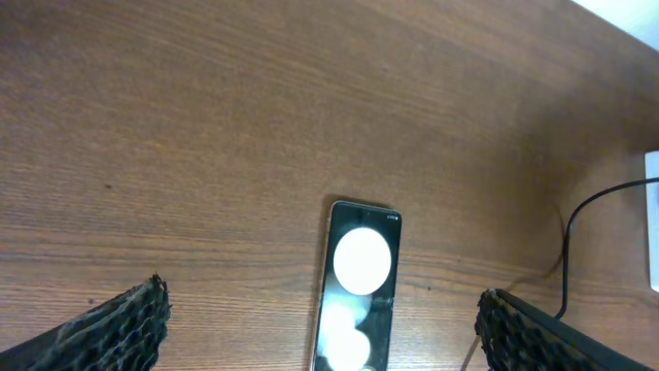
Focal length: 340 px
In the photo, the phone @ (357, 290) is found to the right of the gripper.
The phone @ (357, 290) lies ahead of the gripper tips, along the gripper axis, by 5.6 inches.
